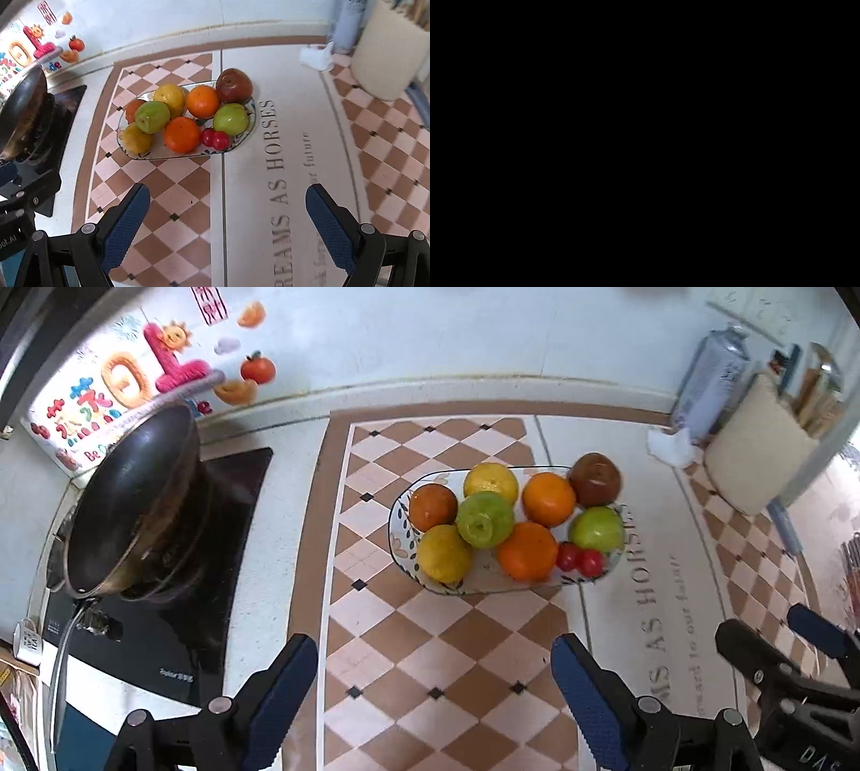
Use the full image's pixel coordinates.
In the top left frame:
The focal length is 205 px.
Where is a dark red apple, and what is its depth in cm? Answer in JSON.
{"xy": [234, 85], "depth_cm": 34.0}
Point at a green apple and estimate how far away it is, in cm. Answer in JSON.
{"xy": [152, 117], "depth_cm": 32.1}
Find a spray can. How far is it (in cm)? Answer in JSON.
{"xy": [351, 5], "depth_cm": 32.9}
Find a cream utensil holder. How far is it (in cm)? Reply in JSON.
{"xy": [390, 58], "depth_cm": 28.7}
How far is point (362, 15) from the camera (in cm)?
34.7
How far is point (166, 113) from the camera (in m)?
0.338
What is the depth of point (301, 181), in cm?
32.2
